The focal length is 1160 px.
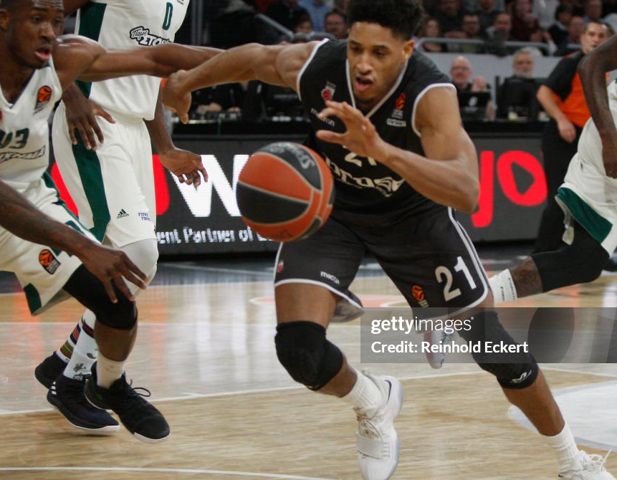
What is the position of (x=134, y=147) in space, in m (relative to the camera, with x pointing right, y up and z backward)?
(-0.86, 0.46, -5.73)

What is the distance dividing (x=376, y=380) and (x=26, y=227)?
151cm

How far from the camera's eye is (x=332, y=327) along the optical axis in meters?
8.07

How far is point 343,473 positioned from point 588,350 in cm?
302

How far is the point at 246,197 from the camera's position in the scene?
4071mm

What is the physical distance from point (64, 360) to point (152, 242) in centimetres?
83

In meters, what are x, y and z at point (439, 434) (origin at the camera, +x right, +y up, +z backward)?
(0.59, -0.88, -5.25)

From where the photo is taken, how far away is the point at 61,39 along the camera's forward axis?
4.91 m

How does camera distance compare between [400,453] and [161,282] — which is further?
[161,282]

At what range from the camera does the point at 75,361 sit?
5536mm

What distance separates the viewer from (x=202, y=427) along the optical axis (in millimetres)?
5344

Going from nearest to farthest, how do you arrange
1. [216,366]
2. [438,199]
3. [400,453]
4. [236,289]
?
[438,199] < [400,453] < [216,366] < [236,289]

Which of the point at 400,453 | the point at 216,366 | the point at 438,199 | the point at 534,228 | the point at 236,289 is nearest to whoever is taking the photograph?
the point at 438,199

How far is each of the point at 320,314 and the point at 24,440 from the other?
161cm

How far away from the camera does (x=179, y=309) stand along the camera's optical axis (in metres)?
8.80

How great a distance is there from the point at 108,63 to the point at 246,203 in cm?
127

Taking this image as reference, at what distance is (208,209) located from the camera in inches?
451

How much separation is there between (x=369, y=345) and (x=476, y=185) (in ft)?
11.6

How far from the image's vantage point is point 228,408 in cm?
573

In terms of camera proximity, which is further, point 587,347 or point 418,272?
point 587,347

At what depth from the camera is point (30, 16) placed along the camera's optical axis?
4.39 meters

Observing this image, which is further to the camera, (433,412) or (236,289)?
(236,289)

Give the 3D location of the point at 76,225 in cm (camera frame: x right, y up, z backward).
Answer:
(-93, 6, -463)
